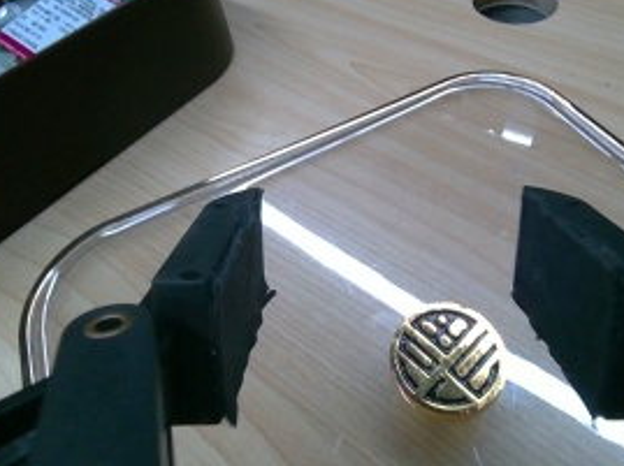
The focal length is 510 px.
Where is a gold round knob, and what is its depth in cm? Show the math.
Location: (448, 348)
Endpoints: (393, 359), (504, 359)
Apparent size = 504 - 393 = 111 px
Actual size ≈ 3.1 cm
Distance from the camera = focal length × actual size / apparent size = 510 × 3.1 / 111 = 14.2 cm
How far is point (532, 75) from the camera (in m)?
0.261
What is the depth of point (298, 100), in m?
0.264
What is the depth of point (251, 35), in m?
0.306
